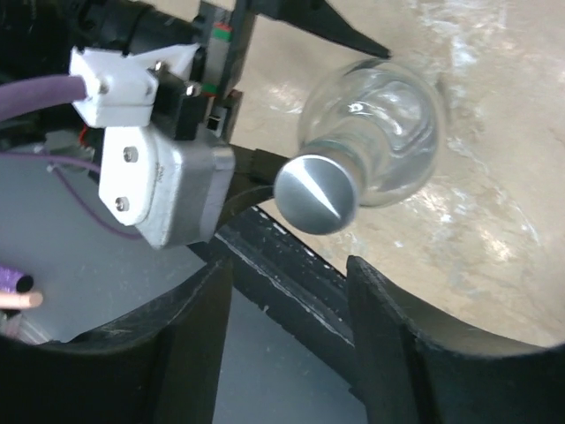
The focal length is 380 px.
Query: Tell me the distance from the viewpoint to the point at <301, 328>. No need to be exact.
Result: 472 millimeters
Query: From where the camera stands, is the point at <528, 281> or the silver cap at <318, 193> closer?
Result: the silver cap at <318, 193>
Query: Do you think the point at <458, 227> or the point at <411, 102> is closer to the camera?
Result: the point at <411, 102>
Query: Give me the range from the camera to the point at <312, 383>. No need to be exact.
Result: 497 millimeters
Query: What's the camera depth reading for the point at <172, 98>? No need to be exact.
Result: 118 millimeters
